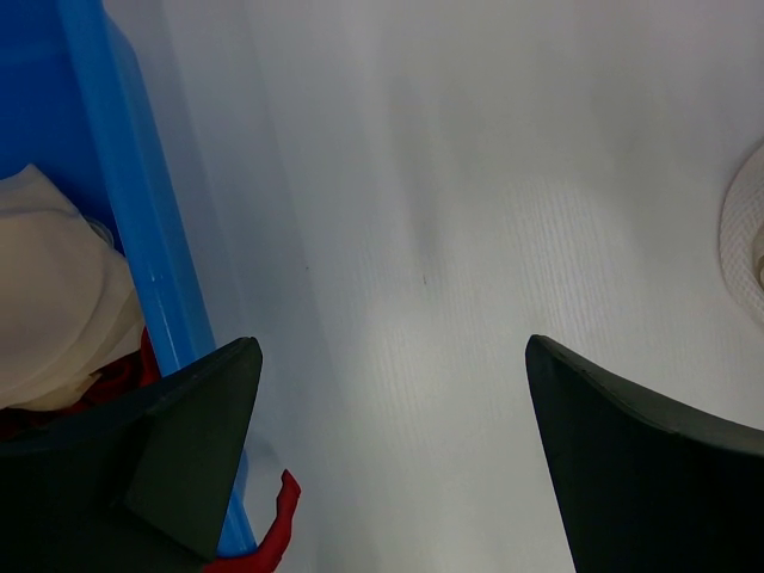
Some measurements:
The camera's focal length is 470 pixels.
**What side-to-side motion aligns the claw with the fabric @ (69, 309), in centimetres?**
Left by 19.4 cm.

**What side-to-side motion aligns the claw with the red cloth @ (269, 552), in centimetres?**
Left by 6.3 cm.

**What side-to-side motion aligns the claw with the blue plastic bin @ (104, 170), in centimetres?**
Left by 12.5 cm.

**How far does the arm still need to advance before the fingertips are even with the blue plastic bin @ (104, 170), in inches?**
Approx. 3.4 in.

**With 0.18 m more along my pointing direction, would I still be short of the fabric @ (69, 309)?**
Nope.

